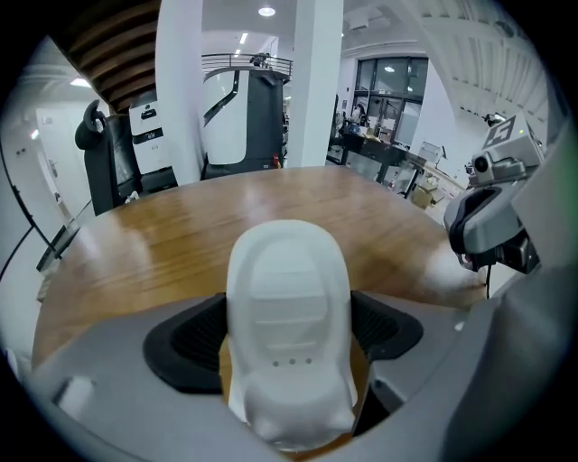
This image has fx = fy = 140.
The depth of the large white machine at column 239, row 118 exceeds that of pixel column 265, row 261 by 29.7 in.
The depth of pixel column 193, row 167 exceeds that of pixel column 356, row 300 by 34.6 in.
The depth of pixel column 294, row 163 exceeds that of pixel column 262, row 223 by 29.7 in.
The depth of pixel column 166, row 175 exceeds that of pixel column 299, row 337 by 41.6 in.
